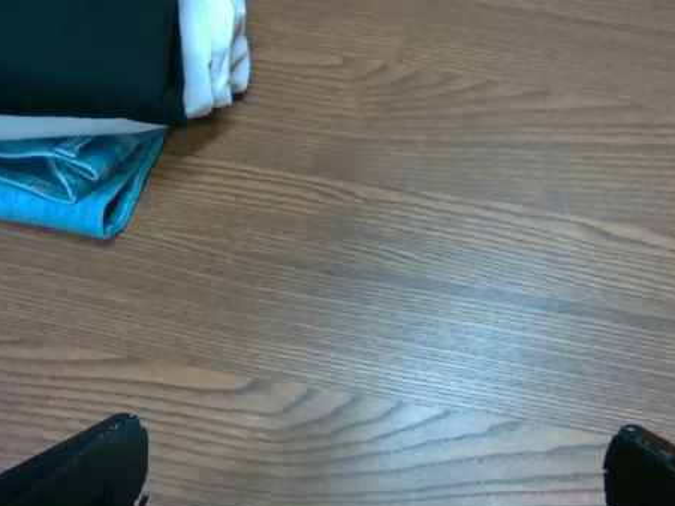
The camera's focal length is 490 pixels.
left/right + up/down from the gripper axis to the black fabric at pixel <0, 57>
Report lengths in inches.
Left: 8.0 in, up: 2.4 in.
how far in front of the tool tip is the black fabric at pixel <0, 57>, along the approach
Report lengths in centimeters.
21.2 cm.
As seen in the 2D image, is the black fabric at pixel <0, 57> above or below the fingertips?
Above.
